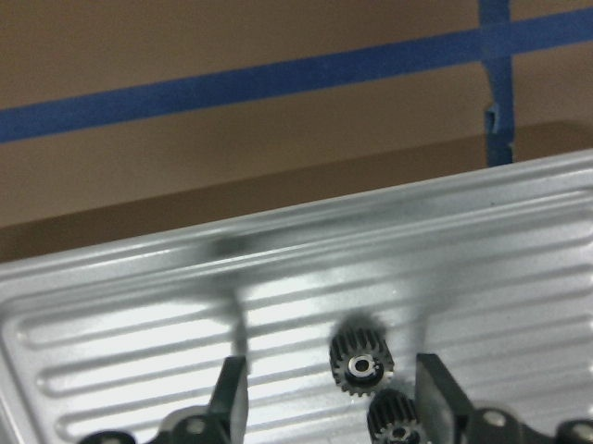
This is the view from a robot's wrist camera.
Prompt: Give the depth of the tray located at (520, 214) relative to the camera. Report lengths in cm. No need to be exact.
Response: Approx. 15 cm

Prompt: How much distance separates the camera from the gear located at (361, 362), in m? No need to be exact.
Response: Approx. 0.15 m

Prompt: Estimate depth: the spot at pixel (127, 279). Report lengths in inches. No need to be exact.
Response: Approx. 6 in

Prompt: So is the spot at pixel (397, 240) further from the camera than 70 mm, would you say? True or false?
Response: True

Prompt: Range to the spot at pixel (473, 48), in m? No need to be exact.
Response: Approx. 0.14 m

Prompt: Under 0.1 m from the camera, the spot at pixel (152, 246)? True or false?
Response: False

